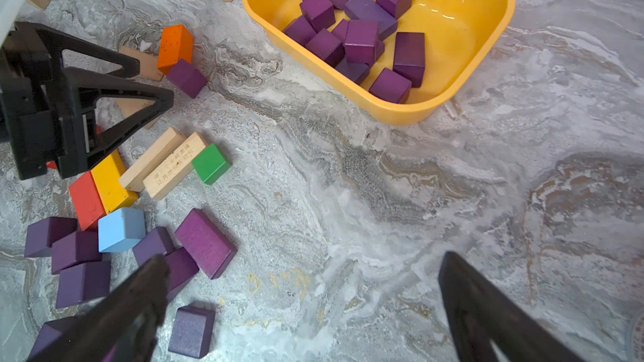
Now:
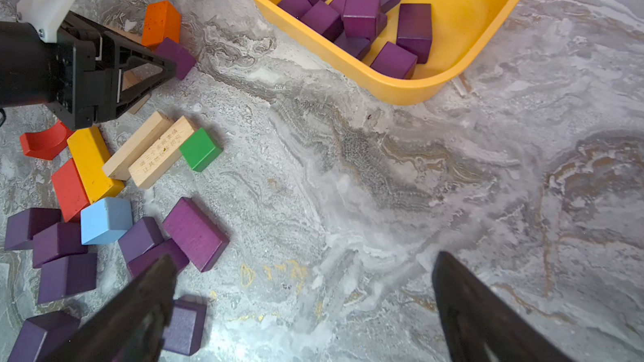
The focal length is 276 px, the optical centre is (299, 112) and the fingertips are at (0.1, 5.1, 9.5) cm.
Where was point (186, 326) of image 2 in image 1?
[196, 330]
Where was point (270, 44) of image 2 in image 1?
[276, 66]
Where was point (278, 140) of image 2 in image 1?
[284, 156]
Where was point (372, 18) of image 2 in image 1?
[370, 47]
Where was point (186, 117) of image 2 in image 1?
[198, 133]
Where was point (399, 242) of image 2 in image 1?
[395, 252]
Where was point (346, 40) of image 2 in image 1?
[347, 65]
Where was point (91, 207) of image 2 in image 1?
[107, 216]
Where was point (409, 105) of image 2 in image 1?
[404, 126]
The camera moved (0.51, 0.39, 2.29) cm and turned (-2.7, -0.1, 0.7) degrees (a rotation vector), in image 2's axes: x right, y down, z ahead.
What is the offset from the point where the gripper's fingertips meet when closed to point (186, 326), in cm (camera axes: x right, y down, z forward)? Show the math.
In image 1: (196, 330)
Lens distortion: small
With the camera's turn undone = (196, 330) rotated by (2.7, 0.1, -0.7) degrees = (203, 311)
Shift in x = 203 - 186 = 17 px
Pixels from centre = 203 - 299 = -96 px
Depth = (focal length * move right - pixels from centre * move ahead) / shift = (276 * 0.51 - (-96) * 2.29) / 17 = (140.76 - (-219.84)) / 17 = 360.6 / 17 = 21.2 cm
Right of the camera ≈ -8.7 cm
Down from the camera ≈ 15.4 cm
Offset = (right, down, depth) - fingertips = (-8.7, 15.4, 21.2) - (0.1, 5.1, 9.5) = (-8.8, 10.3, 11.7) cm
Between the fingers? no
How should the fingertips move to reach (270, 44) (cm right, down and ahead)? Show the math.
In image 1: (276, 66)
Lens distortion: small
With the camera's turn undone = (276, 66) rotated by (2.7, 0.1, -0.7) degrees = (276, 53)
Shift in y = 53 - 44 = 9 px, too small to triangulate
Depth by eye ≈ 31.4 cm
Right of the camera ≈ -3.3 cm
Down from the camera ≈ -7.2 cm
Offset = (right, down, depth) - fingertips = (-3.3, -7.2, 31.4) - (0.1, 5.1, 9.5) = (-3.4, -12.3, 21.9) cm
Between the fingers? no
